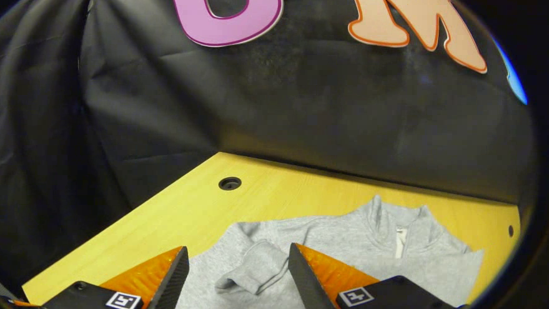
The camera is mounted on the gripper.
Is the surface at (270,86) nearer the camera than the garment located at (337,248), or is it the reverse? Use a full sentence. Checking the surface at (270,86) against the garment located at (337,248), the one with less depth is the garment located at (337,248).
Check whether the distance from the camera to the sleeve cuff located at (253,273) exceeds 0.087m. Yep
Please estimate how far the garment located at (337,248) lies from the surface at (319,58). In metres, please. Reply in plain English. Straight-line distance, the garment located at (337,248) to the surface at (319,58): 0.363m.
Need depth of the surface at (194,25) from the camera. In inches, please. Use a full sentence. Measured from the camera, the surface at (194,25) is 12.9in away.
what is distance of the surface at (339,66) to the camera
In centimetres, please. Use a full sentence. In camera coordinates, the surface at (339,66) has a depth of 32.5cm.
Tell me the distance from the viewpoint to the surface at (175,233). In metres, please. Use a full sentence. The camera is separated from the surface at (175,233) by 0.295m.
